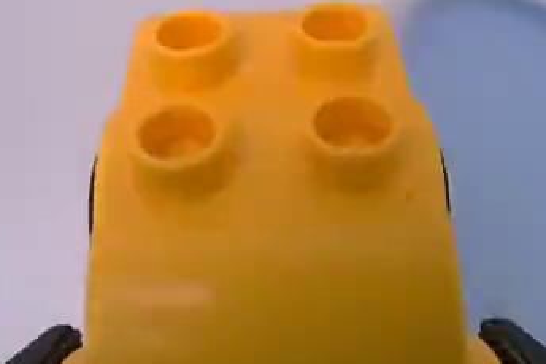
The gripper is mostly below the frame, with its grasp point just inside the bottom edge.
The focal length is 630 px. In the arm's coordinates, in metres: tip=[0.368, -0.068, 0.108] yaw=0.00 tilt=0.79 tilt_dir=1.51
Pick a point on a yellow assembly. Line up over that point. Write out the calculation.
Yellow assembly: pixel (275, 218)
Going straight down, the gripper lands at: (285, 358)
Gap right in the picture: about -0.003 m
Gap up in the picture: about 0.014 m
Picture right, in the arm's axes = (cos(yaw), sin(yaw)) = (cos(0.00), sin(0.00)) = (1.000, 0.000)
Picture up, in the arm's axes = (-sin(yaw), cos(yaw)) = (0.000, 1.000)
Move = gap right * picture right + gap up * picture up = -0.003 * (1.000, 0.000) + 0.014 * (0.000, 1.000) = (-0.003, 0.014) m
Goal = tip + move = (0.368, -0.068) + (-0.003, 0.014) = (0.365, -0.054) m
Length of the move = sqrt((-0.003)^2 + 0.014^2) = 0.014 m
Lined up before moving (within 0.02 m)? 0.014 < 0.02, so yes
